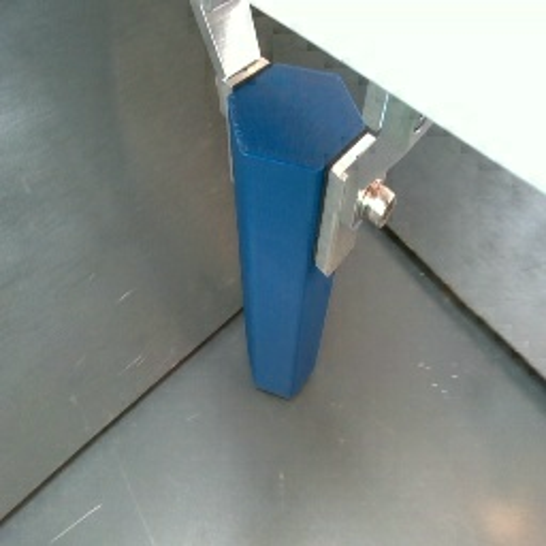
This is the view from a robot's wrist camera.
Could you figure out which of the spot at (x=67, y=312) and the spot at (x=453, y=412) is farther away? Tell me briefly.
Looks like the spot at (x=453, y=412).

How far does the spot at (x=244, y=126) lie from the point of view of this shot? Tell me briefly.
Roughly 123 millimetres from the viewpoint.

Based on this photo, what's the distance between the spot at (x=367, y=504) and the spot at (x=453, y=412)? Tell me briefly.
Close to 81 millimetres.

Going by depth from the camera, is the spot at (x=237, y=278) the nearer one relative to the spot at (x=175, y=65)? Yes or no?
no

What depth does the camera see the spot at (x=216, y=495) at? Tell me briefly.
It's 207 millimetres away.

